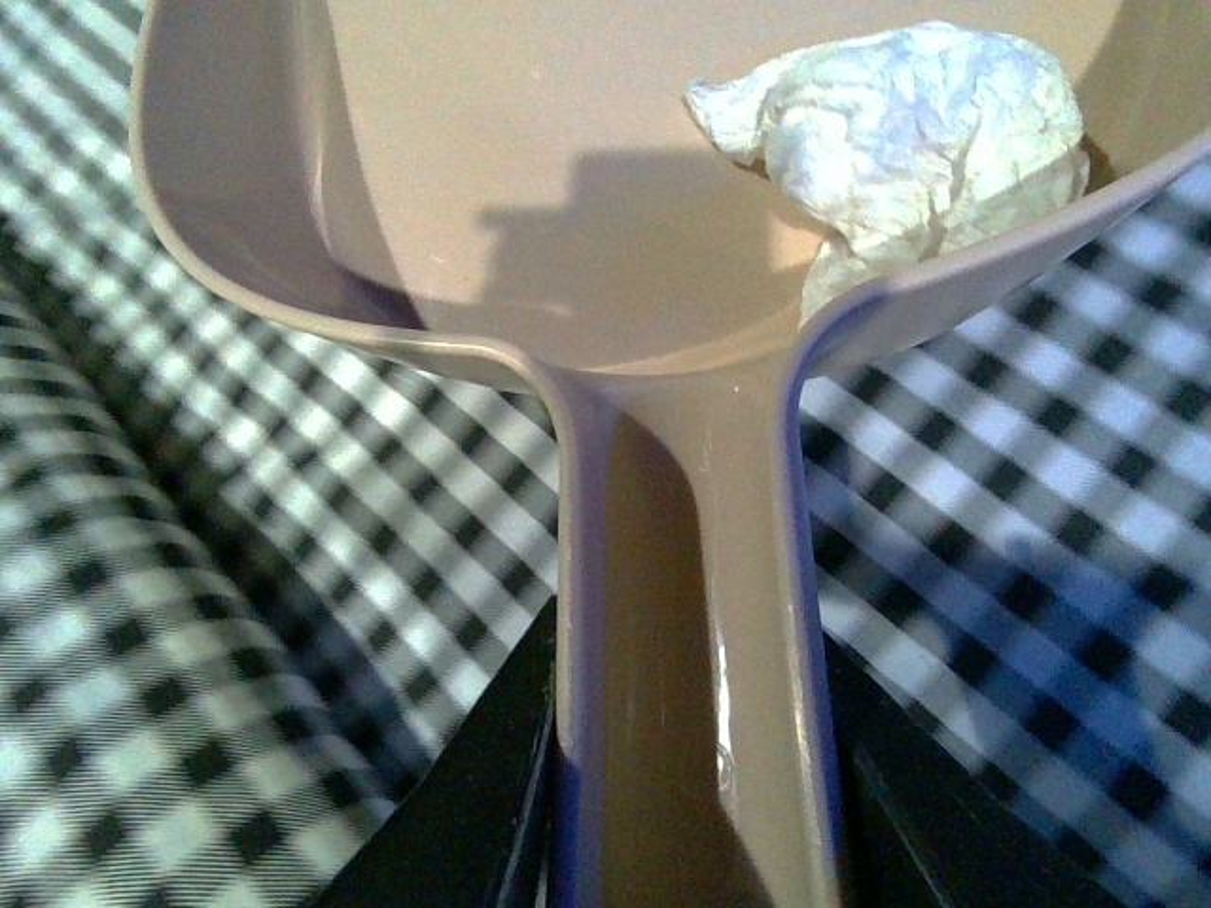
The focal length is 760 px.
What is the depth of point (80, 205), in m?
0.30
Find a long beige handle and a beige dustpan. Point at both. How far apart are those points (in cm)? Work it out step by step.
Long beige handle: pixel (695, 736), depth ≈ 8.5 cm
Beige dustpan: pixel (477, 193), depth ≈ 18.6 cm
Difference in the image plane ≈ 10.6 cm
Depth difference = 18.6 - 8.5 = 10.1 cm
Straight-line distance = sqrt(difference in the image plane^2 + depth difference^2) = sqrt(10.6^2 + 10.1^2) = 14.6 cm
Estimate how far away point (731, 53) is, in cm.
17.6
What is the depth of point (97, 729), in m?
0.16
